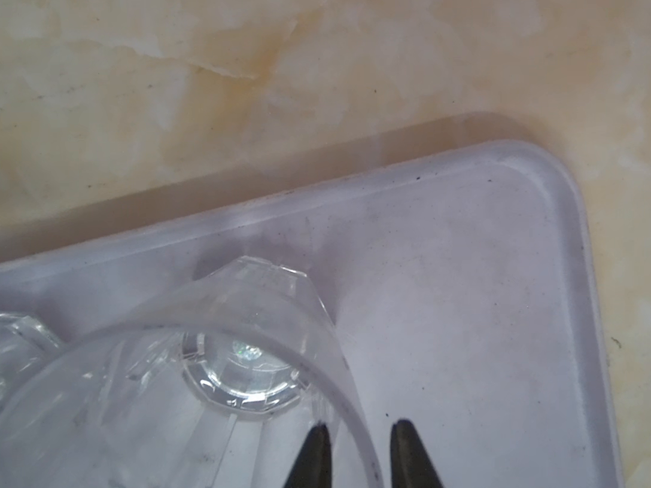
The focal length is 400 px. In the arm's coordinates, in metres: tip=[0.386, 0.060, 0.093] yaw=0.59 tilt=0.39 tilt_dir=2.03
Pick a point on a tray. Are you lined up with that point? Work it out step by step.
Tray: at (441, 251)
Spot straight below the gripper: (345, 325)
Error right in the picture ~ 0.041 m
Error up in the picture ~ 0.029 m
Picture right, in the arm's axes = (cos(yaw), sin(yaw)) = (cos(0.59), sin(0.59)) = (0.831, 0.556)
Picture up, in the arm's axes = (-sin(yaw), cos(yaw)) = (-0.556, 0.831)
Move = error right * picture right + error up * picture up = 0.041 * (0.831, 0.556) + 0.029 * (-0.556, 0.831) = (0.018, 0.047) m
New position = tip + move = (0.386, 0.060) + (0.018, 0.047) = (0.404, 0.107) m
Length of the move = sqrt(0.018**2 + 0.047**2) = 0.050 m
Lined up (within 0.02 m)? 0.050 >= 0.02, so no
